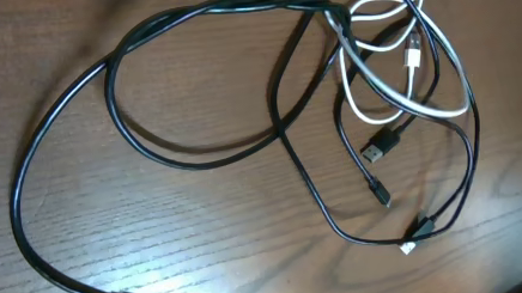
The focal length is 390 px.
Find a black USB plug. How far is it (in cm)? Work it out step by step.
Position in the image: (383, 140)
Edge pixels: (366, 159), (393, 131)
Apparent span = √((393 - 366)² + (159 - 131)²) = 39 px
Actual span ≈ 3.4 cm
Distance = focal length · actual span / apparent span = 390 · 3.4 / 39 = 34.0 cm
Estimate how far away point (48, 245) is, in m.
0.218
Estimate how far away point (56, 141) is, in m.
0.208
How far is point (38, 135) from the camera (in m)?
0.200
